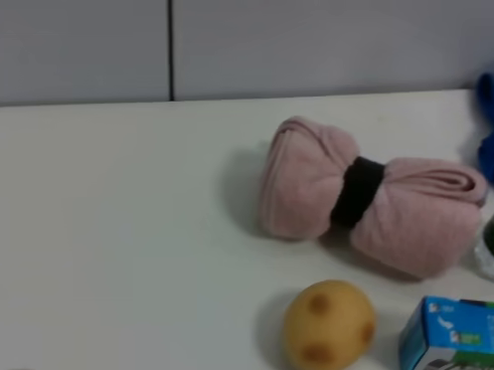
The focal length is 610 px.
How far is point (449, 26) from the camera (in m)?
0.583
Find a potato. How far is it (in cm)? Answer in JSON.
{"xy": [329, 319], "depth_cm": 41.9}
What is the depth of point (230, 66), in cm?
56.9
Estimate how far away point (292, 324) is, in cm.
42.7
